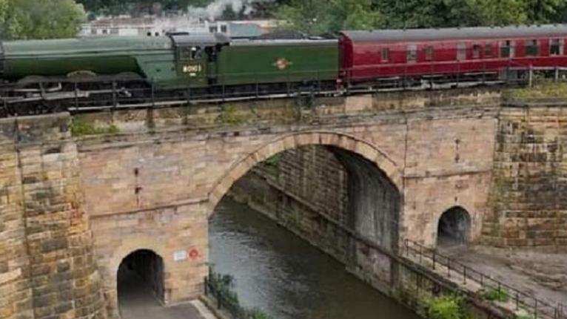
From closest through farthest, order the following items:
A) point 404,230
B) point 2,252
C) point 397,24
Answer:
point 2,252 → point 404,230 → point 397,24

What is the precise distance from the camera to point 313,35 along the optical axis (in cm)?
2727

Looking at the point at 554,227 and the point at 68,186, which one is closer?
the point at 68,186

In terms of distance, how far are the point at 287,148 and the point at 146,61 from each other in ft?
16.2

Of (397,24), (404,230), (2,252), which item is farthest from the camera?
(397,24)

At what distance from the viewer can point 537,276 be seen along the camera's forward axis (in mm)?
24909

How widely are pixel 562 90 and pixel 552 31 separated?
2.33m

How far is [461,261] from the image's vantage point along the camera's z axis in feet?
87.2

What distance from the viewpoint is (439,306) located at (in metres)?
23.5

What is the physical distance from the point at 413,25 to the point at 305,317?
21.9 m

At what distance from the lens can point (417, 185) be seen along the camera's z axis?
2676 cm

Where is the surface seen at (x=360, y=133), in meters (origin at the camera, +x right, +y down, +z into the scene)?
(2.42, -0.83, 25.43)

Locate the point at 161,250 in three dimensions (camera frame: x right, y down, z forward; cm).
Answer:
(-344, 255, 2305)

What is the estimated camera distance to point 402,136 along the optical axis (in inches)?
1026

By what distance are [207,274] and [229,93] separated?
17.5 feet

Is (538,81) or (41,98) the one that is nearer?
(41,98)

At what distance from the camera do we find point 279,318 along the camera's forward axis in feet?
85.0

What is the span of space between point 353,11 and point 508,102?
2216 centimetres

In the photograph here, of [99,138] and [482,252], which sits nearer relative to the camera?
[99,138]

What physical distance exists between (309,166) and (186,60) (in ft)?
36.6

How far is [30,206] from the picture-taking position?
20229 mm

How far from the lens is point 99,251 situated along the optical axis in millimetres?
22117

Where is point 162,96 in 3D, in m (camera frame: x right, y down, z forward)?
(-3.44, -1.79, 23.06)
